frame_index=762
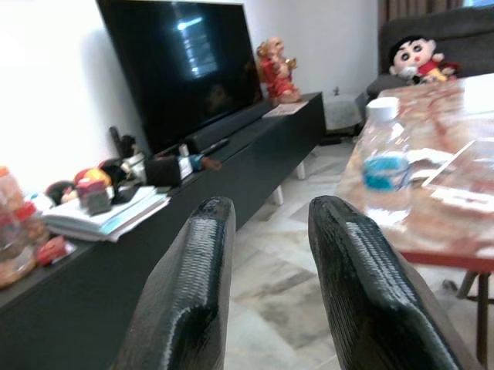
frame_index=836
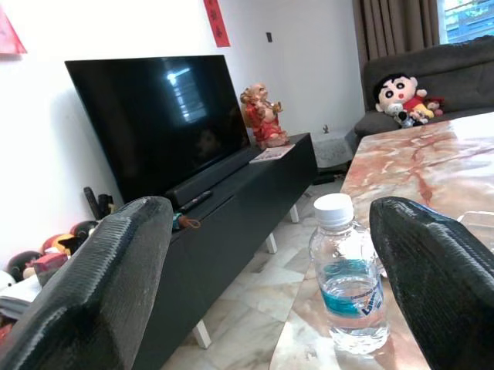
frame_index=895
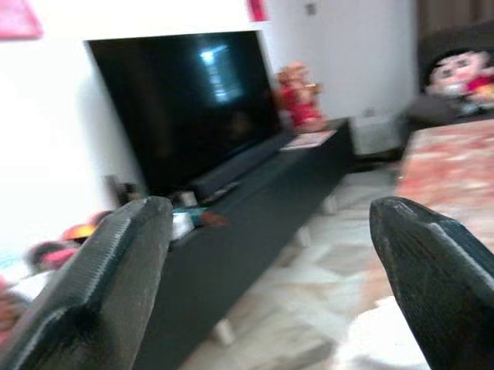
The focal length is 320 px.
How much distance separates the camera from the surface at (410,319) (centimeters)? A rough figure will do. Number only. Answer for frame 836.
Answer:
8
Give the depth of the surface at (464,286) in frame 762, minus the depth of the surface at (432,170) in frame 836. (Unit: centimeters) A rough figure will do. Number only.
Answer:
47
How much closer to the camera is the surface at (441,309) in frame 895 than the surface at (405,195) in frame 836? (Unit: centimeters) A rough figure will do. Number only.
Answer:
44
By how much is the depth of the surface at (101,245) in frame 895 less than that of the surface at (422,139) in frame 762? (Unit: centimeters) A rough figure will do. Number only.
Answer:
48
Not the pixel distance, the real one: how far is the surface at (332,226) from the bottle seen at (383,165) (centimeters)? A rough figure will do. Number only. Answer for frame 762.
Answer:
28
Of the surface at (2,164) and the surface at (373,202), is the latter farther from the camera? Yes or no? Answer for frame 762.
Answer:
no
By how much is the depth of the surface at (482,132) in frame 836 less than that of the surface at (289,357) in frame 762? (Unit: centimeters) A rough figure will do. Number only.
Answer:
30
